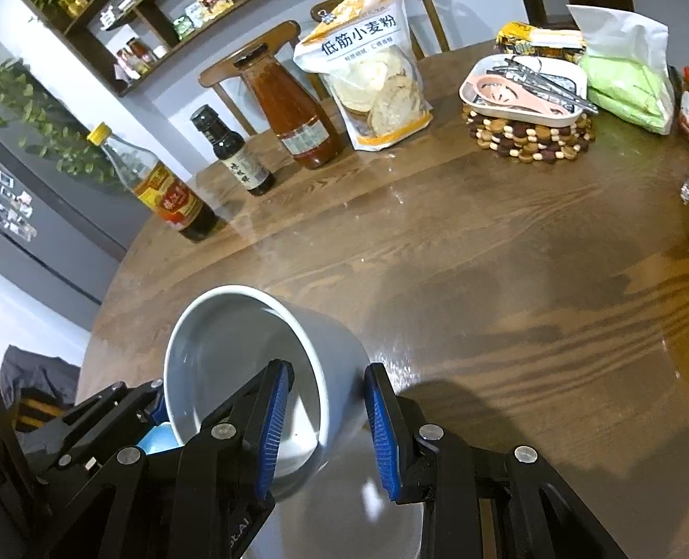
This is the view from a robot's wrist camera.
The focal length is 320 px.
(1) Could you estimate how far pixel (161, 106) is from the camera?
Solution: About 1152 mm
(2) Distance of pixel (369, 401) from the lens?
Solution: About 106 mm
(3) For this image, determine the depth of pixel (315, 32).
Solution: About 279 mm
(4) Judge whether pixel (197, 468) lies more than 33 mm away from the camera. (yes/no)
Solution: Yes
